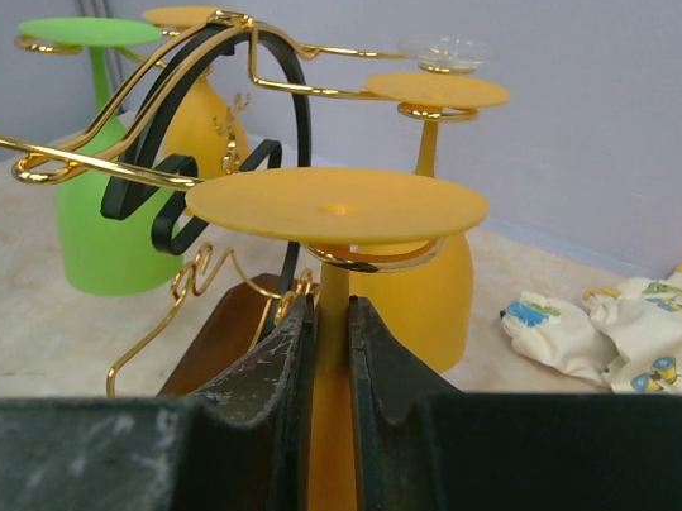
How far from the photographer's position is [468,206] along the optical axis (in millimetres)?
121

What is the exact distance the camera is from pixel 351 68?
0.632 metres

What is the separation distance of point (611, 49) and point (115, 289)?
0.490 metres

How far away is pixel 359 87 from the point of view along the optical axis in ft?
2.100

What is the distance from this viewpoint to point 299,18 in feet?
2.075

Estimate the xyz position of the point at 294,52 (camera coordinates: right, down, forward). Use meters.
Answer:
(-0.030, -0.131, 0.315)

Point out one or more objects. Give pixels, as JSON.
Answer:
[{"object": "orange wine glass", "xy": [335, 203]}]

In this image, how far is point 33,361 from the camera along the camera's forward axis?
436 mm

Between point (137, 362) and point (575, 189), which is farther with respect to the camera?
point (575, 189)

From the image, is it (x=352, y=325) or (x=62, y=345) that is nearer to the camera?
(x=352, y=325)

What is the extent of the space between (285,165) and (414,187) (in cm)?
61.6

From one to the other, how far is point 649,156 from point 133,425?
1.909 feet

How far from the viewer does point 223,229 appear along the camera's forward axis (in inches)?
23.49

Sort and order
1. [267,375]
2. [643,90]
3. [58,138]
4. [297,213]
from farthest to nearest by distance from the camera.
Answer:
[58,138]
[643,90]
[297,213]
[267,375]

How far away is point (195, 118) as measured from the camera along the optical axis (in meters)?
0.422

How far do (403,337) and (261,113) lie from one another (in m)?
0.561

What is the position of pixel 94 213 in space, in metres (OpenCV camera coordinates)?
(-0.155, -0.027, 0.312)

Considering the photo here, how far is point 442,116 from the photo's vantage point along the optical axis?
8.94 inches
